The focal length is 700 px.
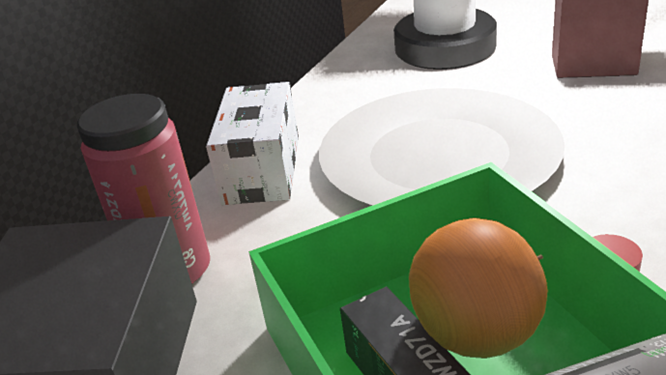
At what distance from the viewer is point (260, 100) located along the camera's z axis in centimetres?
69.6

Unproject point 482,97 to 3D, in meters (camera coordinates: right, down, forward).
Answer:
(0.162, -0.098, 0.762)

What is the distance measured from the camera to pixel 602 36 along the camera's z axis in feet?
2.528

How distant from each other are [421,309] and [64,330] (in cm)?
21.5

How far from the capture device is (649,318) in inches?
16.62

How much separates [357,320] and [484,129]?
336mm

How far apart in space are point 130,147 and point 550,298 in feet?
1.055

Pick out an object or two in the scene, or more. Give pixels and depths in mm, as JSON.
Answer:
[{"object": "box", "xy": [254, 144], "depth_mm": 632}, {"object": "plate", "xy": [438, 141], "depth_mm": 715}, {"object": "jar", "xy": [142, 169], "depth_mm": 504}]

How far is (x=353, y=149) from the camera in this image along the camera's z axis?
71.0 cm

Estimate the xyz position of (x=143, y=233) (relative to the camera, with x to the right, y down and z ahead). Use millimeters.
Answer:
(-134, 33, 498)

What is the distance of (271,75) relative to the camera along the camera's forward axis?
4.282ft

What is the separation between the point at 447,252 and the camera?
40.2 cm

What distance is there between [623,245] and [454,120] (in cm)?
28.7

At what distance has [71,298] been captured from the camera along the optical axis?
448 mm

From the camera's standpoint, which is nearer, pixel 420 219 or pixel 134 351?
pixel 134 351

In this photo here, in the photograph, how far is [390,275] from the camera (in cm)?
54.9
